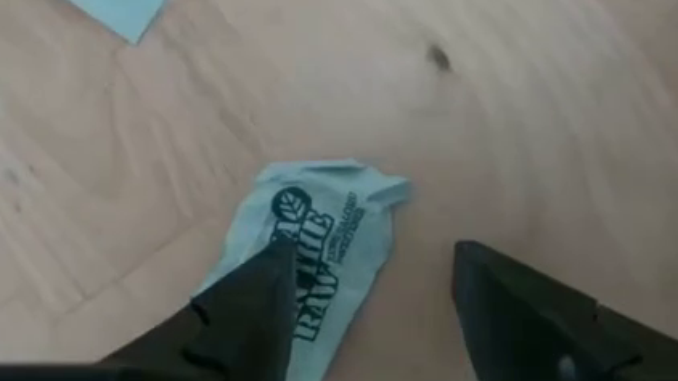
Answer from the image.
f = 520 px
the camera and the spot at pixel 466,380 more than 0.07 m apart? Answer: yes
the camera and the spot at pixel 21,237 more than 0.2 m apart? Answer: no
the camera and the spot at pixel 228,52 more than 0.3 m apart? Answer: no
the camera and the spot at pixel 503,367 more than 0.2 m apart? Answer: no
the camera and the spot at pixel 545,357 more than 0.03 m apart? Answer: yes
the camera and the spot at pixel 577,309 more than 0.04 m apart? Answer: yes
